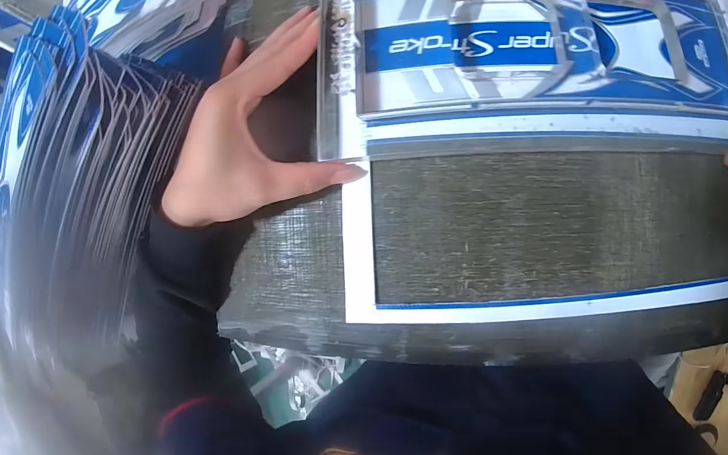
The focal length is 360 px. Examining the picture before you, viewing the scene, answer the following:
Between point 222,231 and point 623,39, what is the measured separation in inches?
11.90

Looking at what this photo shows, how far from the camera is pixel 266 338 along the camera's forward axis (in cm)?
25.2

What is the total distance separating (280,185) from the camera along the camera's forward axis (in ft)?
0.678

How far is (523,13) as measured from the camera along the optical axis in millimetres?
186

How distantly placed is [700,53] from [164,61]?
46.0 centimetres

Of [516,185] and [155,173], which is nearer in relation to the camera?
[516,185]

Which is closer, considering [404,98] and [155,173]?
[404,98]

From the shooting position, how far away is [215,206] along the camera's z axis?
20.5 cm

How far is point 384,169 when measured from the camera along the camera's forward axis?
0.220 metres

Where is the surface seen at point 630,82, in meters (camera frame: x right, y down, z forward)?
(0.163, -0.091, 0.161)

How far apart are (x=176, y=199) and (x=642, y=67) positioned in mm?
318

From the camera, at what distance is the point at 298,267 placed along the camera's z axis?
239 millimetres

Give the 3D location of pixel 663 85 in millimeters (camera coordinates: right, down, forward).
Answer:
(186, -91, 151)

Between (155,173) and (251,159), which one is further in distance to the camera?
(155,173)

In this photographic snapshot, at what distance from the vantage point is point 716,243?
0.506ft

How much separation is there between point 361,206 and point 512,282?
105 mm

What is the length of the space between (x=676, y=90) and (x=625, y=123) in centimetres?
6.1

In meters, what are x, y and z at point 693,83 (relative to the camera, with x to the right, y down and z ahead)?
(0.216, -0.097, 0.144)

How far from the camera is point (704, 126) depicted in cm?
13.6

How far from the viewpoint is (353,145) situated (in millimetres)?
216

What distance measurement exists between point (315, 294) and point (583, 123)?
19.8 cm
